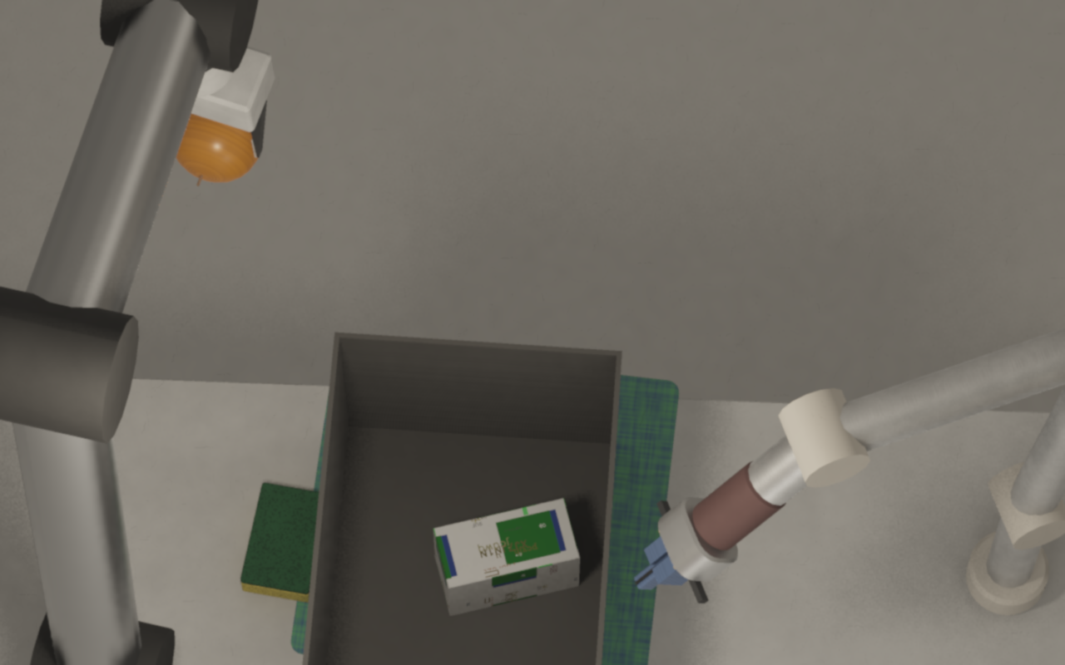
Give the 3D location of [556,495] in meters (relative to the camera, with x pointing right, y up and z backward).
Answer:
(0.022, -0.154, -3.813)

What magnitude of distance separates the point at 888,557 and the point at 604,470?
0.918 ft

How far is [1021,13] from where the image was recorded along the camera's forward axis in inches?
188.59

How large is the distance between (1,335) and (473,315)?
5.353 feet

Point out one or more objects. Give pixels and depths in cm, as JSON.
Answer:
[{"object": "sponge", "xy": [281, 543], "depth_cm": 376.5}]

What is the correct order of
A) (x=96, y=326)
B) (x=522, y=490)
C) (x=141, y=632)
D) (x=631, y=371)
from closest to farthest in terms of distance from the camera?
1. (x=96, y=326)
2. (x=141, y=632)
3. (x=522, y=490)
4. (x=631, y=371)

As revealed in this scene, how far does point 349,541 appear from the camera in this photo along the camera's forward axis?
3794 mm

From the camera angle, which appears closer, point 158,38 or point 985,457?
point 158,38

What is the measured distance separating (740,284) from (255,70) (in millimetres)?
1355

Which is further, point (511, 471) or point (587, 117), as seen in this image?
point (587, 117)

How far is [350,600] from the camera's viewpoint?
3771 mm

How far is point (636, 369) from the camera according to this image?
4.609m

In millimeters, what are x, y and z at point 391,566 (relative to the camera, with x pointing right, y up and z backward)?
(-132, -220, -3785)

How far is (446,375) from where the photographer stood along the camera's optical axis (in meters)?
3.706

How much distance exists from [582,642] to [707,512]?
1.427ft

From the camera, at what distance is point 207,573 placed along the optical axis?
378.5 centimetres

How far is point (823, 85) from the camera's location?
4.752 meters

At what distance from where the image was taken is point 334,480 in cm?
370.4
